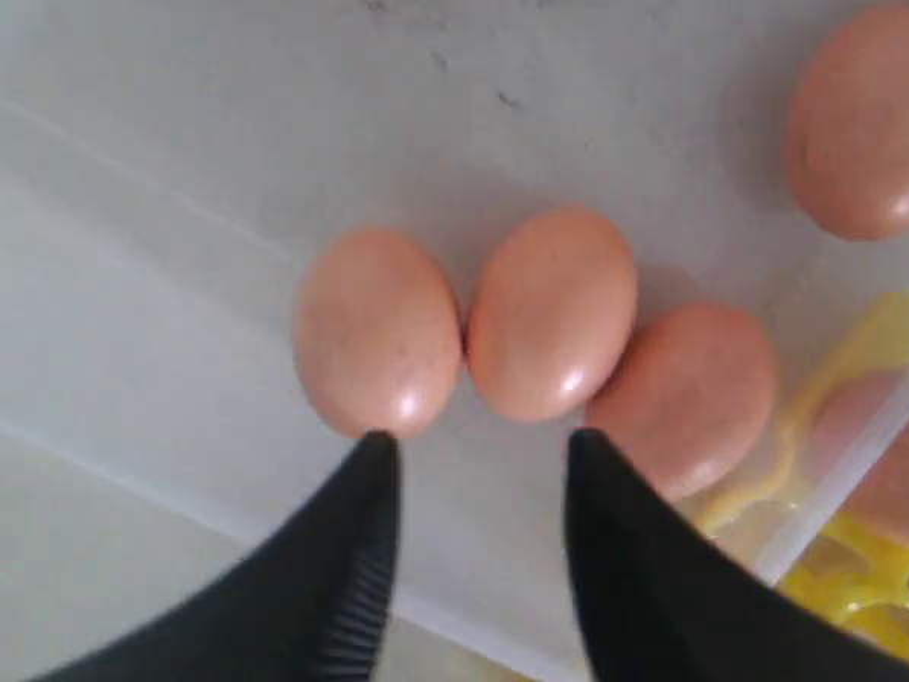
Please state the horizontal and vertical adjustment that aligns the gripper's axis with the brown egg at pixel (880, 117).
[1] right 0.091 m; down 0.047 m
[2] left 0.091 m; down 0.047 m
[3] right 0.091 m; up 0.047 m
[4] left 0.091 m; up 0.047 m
3
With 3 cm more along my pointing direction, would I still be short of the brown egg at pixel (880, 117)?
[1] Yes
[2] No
1
